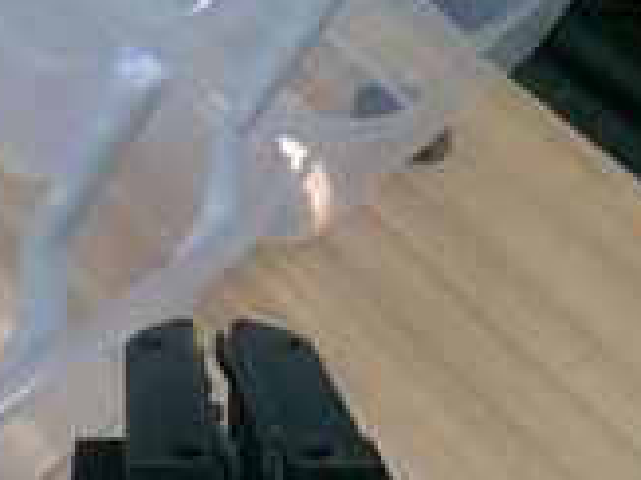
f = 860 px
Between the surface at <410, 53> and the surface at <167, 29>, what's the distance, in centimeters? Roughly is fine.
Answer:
About 13 cm apart.
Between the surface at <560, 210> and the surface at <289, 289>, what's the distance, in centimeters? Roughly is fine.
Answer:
About 15 cm apart.
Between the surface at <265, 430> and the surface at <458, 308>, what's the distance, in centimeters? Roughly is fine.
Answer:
About 28 cm apart.
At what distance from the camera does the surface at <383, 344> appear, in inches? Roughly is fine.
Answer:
Roughly 13 in from the viewpoint.
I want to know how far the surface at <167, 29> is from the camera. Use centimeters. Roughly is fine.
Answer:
Around 38 cm.
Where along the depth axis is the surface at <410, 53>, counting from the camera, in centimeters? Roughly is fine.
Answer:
45 cm from the camera.
